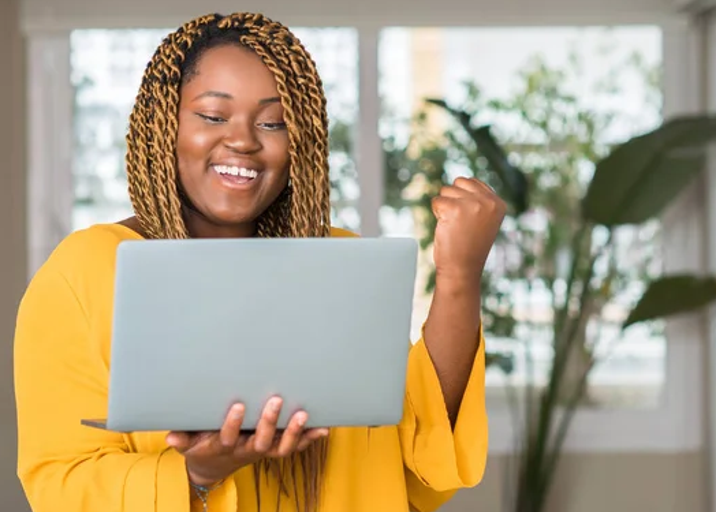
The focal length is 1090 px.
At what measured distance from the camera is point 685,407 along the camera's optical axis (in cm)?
451

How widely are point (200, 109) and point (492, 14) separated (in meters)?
3.36

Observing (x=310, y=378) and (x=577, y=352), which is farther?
(x=577, y=352)

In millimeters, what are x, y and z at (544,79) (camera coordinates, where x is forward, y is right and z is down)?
(4505, 768, -725)

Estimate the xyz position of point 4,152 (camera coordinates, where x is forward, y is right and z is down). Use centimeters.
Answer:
(448, -144, -42)

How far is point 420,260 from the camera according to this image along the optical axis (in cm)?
440

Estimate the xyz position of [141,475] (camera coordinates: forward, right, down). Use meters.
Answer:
(1.13, -0.22, 0.23)

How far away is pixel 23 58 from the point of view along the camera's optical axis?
14.6ft

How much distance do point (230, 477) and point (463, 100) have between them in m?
3.51

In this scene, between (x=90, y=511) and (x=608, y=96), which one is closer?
(x=90, y=511)

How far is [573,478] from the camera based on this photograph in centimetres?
446

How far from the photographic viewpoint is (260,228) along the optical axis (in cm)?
139

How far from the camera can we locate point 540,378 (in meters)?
4.48

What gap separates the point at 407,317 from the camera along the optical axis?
3.61 feet

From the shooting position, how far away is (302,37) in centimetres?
452

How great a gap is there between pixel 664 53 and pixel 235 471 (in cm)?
379

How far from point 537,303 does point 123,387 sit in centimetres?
351

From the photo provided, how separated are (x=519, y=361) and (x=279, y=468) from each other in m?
3.28

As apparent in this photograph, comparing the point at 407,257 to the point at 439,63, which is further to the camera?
the point at 439,63

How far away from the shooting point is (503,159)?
3.93m

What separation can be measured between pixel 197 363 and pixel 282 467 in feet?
0.89
